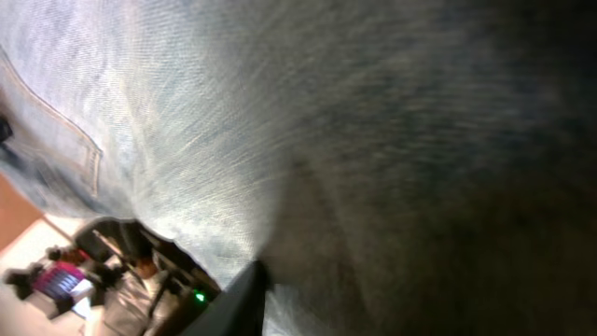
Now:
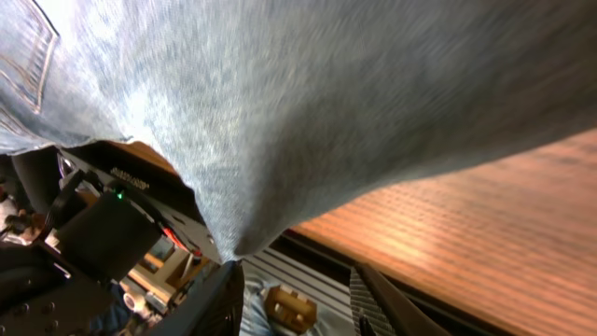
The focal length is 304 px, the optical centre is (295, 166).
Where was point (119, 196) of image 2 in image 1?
[200, 298]
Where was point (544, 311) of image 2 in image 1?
out of view
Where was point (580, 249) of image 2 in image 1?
out of view
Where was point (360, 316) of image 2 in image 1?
on the gripper
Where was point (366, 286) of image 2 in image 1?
on the gripper
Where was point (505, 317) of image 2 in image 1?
out of view
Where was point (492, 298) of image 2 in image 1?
out of view
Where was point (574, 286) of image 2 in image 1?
out of view
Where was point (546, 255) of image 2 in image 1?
out of view
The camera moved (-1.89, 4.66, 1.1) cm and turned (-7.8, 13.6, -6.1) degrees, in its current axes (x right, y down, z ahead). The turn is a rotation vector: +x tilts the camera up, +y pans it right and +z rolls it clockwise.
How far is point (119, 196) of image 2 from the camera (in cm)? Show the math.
Same point in image 1: (200, 298)
Lens distortion: small
Without the rotation = (200, 298) rotated by (7.8, -13.6, 6.1) degrees = (107, 248)
Disparity in y = 248 - 196 = 52 px
Pixels from centre = 248 - 166 = 82 px
Depth = (focal length * move down - pixels from centre * move ahead) / disparity = (304 * 4.66 - 82 * 1.1) / 52 = (1416.64 - 90.2) / 52 = 1326.44 / 52 = 25.5 cm
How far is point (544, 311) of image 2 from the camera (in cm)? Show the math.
Same point in image 1: out of view, so can't triangulate
Estimated depth ~ 14.1 cm
